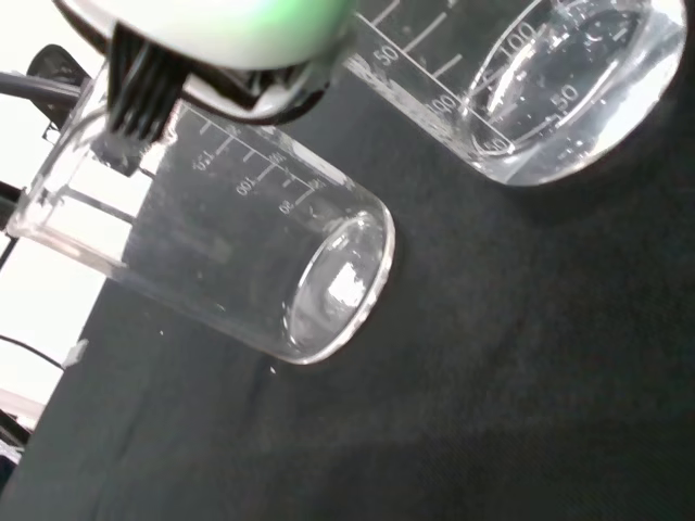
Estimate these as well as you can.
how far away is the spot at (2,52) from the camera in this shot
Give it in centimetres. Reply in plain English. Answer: Somewhere near 264.0 cm.
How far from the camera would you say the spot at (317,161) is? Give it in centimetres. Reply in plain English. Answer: Looks like 20.8 cm.
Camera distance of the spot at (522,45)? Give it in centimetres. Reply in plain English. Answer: 13.6 cm or so.
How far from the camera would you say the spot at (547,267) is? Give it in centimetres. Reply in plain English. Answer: The camera is 15.2 cm from the spot at (547,267).
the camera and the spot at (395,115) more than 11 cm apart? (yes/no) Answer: yes
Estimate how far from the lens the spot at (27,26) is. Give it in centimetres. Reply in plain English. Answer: Its depth is about 262.1 cm.
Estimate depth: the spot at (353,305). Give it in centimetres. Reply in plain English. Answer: Close to 20.8 cm.
